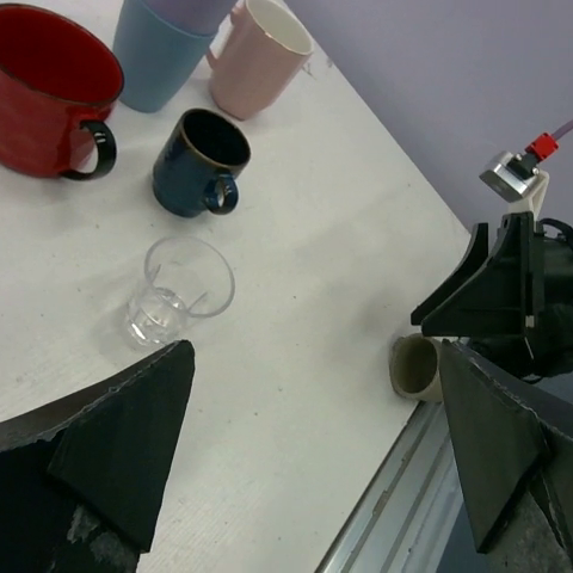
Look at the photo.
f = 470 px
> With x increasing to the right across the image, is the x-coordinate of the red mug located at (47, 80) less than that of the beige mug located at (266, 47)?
yes
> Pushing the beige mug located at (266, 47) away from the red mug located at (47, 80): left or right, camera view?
right
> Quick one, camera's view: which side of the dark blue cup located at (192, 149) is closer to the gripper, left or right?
right
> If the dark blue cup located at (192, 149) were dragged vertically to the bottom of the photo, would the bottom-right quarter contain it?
no
